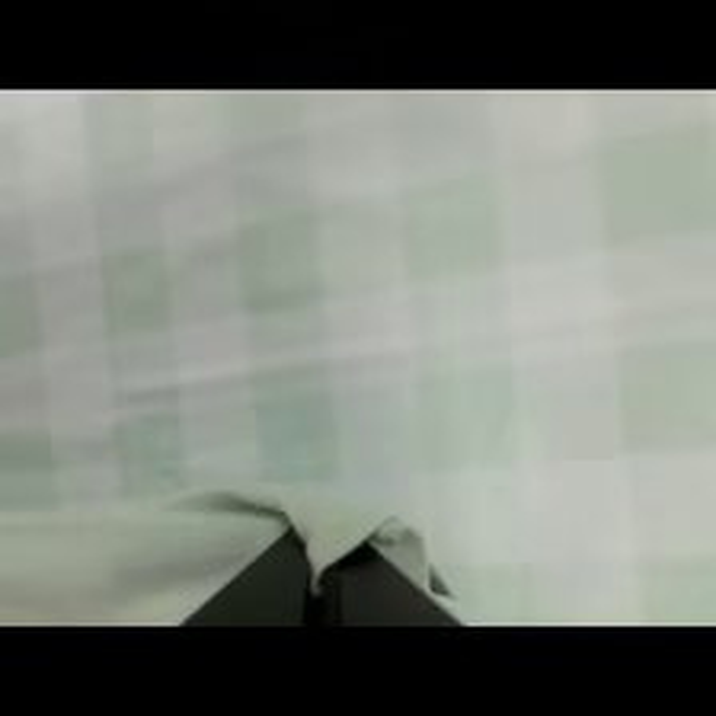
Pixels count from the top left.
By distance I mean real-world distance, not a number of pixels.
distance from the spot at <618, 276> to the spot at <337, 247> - 0.116 m
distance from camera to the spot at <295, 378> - 0.331 m
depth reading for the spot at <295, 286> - 0.330 m
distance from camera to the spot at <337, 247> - 0.323 m
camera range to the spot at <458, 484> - 0.305 m
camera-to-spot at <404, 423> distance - 0.313 m
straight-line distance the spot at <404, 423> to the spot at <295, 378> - 0.054 m
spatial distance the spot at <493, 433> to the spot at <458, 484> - 0.026 m
